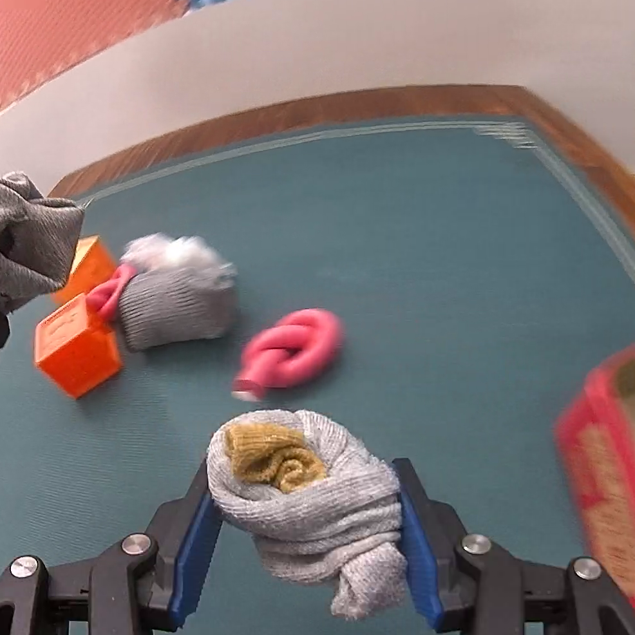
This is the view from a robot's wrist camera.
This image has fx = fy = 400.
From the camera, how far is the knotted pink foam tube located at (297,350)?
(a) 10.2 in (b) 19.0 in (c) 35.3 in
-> a
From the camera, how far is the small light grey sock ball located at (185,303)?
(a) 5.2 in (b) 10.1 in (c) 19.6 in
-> b
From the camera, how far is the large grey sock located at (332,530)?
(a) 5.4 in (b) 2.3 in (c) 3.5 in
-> c
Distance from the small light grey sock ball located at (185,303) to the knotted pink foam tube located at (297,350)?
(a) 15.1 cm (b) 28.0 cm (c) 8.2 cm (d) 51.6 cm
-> c
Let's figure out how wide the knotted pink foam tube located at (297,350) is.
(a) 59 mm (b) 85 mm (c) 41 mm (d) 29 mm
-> c
